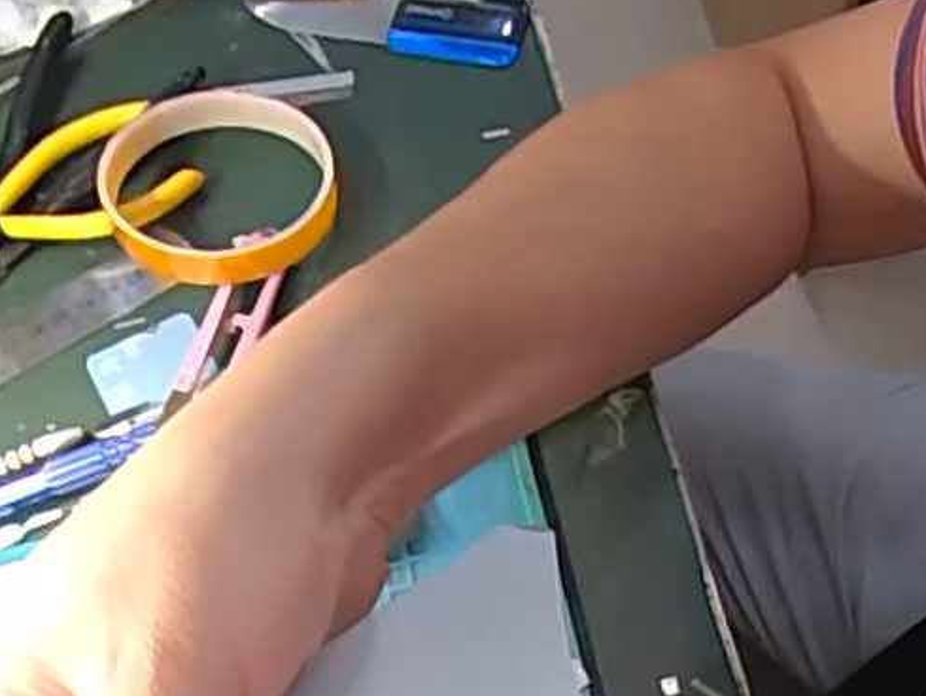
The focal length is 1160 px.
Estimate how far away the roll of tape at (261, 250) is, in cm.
43.1
